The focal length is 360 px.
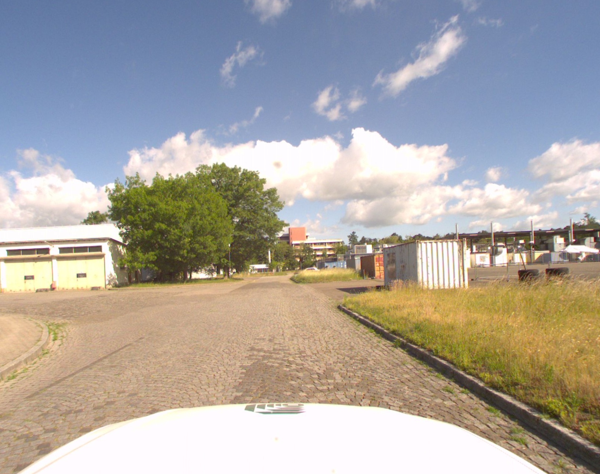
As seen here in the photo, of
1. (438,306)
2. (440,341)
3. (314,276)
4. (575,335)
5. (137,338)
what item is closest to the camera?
(575,335)

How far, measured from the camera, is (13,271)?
37853 millimetres

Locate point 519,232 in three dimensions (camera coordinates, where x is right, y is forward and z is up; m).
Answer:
(44.32, 78.52, 0.68)

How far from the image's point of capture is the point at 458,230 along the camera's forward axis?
252 feet

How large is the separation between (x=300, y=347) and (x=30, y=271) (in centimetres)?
4329

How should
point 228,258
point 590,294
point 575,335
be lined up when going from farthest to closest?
point 228,258, point 590,294, point 575,335

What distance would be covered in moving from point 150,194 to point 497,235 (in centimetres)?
7293

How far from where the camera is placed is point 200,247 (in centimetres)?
4100

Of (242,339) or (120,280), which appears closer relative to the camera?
(242,339)

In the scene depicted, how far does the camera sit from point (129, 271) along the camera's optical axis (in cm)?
3807

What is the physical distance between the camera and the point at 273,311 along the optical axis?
12929mm

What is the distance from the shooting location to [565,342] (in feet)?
16.4

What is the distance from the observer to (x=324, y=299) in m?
18.1

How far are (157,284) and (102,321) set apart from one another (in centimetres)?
3033

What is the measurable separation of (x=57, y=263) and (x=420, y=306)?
41.6 m

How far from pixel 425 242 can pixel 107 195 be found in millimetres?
35754

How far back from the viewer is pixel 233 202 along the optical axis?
50884 mm

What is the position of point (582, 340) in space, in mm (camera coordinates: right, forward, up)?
(3907, 5328, -1444)

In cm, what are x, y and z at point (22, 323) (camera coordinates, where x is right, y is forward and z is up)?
(-953, 1142, -289)

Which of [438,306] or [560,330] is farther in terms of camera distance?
[438,306]

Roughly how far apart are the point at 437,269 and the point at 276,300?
8070mm

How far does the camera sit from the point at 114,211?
40.2 metres

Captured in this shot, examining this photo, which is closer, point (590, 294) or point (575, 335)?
point (575, 335)
